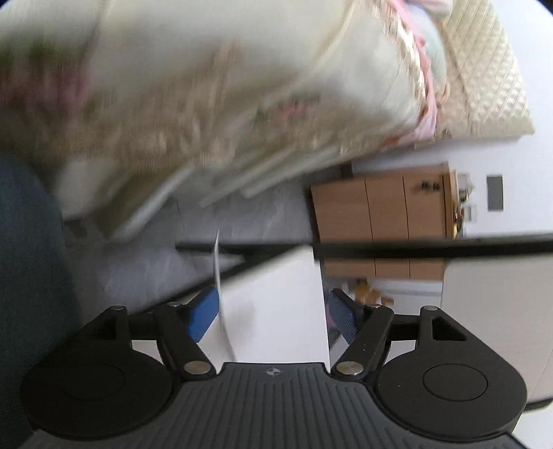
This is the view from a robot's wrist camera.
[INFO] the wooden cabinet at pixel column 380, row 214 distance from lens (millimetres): 881
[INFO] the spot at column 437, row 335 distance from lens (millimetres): 77
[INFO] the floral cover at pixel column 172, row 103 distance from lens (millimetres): 103
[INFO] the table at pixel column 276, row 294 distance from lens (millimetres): 305
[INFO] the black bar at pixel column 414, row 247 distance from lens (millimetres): 287
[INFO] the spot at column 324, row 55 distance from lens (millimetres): 124
